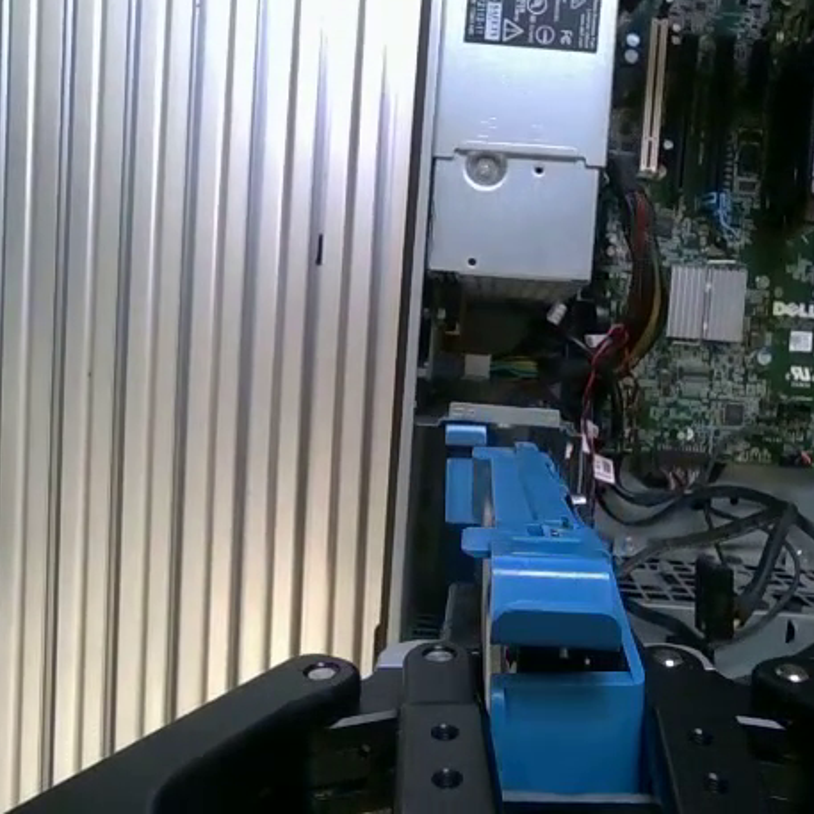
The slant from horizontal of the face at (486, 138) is 1 deg.
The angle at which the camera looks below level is 83 deg.
